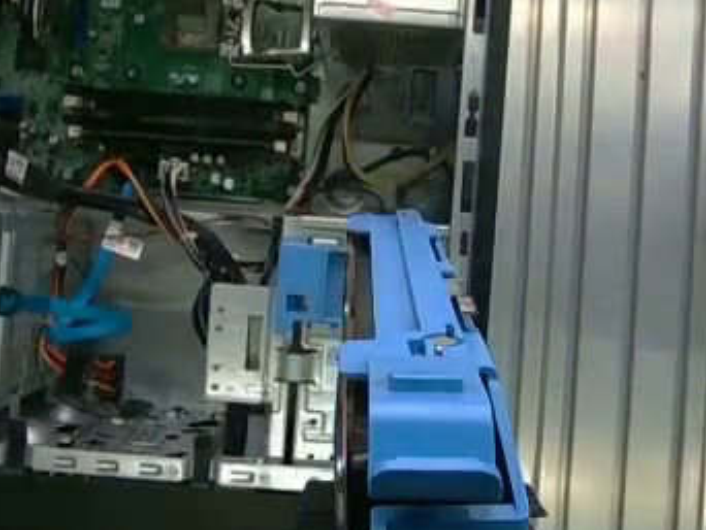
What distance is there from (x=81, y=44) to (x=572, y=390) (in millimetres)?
424

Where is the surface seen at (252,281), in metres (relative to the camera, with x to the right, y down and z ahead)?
(-0.066, 0.010, 0.549)

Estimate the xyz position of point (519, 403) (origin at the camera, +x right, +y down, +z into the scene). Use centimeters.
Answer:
(11.9, 9.8, 59.4)

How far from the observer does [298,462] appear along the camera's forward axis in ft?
1.40

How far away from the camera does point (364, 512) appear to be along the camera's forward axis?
0.12m

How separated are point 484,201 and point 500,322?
192mm

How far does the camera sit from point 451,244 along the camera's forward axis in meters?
0.42

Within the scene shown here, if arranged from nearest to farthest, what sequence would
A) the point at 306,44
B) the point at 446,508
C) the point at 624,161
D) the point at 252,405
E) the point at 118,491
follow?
the point at 446,508, the point at 118,491, the point at 252,405, the point at 306,44, the point at 624,161

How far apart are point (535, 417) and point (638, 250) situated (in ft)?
0.46

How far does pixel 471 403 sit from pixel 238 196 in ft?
1.52

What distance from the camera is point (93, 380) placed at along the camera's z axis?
0.43m

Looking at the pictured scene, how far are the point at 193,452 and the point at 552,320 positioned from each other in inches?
11.24

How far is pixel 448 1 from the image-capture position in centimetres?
42.0

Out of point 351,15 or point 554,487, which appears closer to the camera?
point 351,15

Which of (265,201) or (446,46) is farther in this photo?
(265,201)

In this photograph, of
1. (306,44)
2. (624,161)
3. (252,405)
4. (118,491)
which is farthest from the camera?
(624,161)

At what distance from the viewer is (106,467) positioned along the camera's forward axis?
1.389ft

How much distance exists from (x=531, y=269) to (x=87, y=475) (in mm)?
328

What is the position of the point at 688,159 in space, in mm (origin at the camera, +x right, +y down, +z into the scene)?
(243, -76, 585)

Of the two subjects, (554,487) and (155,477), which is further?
(554,487)

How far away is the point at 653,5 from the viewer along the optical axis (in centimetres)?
58.0

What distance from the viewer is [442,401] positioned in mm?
117

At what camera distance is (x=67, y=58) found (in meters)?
0.56
